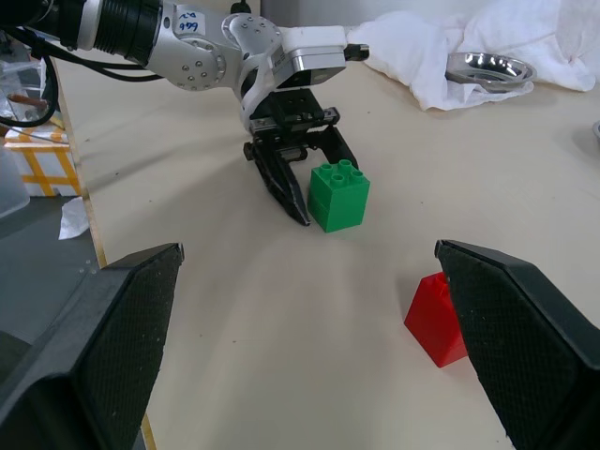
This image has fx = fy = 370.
Operator: How far away does the spot at column 426, row 42 sit from the point where this was shot?
Robot: Approx. 51.3 cm.
Operator: dist the spot at column 530, row 57 to the spot at column 529, row 47?
Robot: Approx. 1.7 cm.
Operator: Can you measure the spot at column 278, row 191 to the spot at column 274, row 314?
Robot: Approx. 10.9 cm.
Operator: Taking 40 cm as the threshold, is the spot at column 350, row 385 beyond it from the camera?
Robot: No.
Operator: How much larger is the depth of the spot at column 530, row 57 than that of the spot at column 216, row 185?
Robot: Approx. 27.4 cm.
